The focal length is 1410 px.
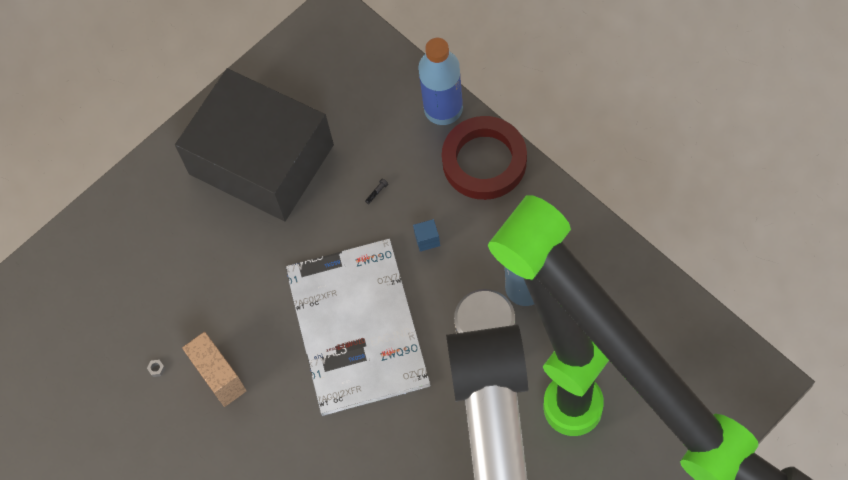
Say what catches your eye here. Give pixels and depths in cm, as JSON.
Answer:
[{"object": "book", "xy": [356, 327], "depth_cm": 181.5}, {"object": "block", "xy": [426, 235], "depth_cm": 183.6}]

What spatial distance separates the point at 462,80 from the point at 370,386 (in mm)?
1321

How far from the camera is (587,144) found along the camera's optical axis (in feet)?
9.538

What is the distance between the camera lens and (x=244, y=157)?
1836mm

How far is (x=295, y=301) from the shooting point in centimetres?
183.5

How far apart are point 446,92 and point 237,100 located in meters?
0.278

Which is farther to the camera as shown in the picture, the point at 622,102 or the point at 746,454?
the point at 622,102

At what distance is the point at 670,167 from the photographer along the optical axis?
2874 mm

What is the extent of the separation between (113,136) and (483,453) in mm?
2079

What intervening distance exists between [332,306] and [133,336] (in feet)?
0.871

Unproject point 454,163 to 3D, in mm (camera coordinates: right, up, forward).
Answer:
(41, 103, 1887)

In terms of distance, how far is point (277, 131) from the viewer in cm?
184.8

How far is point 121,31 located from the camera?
3.089m

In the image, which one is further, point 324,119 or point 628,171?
point 628,171

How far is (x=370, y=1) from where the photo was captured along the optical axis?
10.101 ft

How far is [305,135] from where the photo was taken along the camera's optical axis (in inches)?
72.55

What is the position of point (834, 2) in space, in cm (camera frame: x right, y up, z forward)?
(87.7, 50.8, 300.3)

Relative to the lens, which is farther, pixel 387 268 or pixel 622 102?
pixel 622 102
